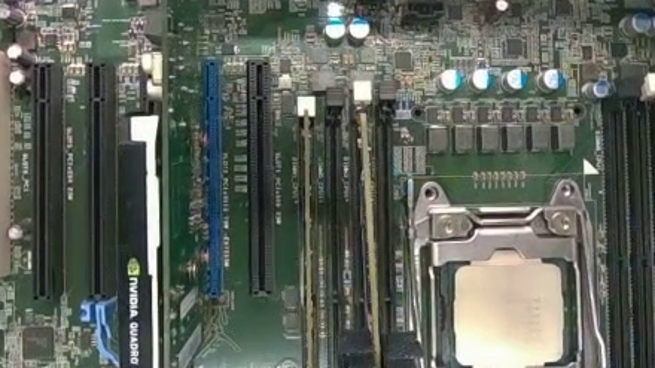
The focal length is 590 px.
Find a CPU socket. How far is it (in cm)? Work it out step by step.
Pixel: (506, 273)
Edge pixels: (412, 297), (596, 293)
Size in pixels = sqrt((596 - 412)^2 + (297 - 293)^2) = 184 px
Actual size: about 7.3 cm
Distance from the camera = focal length * actual size / size in pixels = 590 * 7.3 / 184 = 23.4 cm
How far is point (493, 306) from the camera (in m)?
0.228
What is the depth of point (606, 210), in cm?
23.9
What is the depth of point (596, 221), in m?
0.240
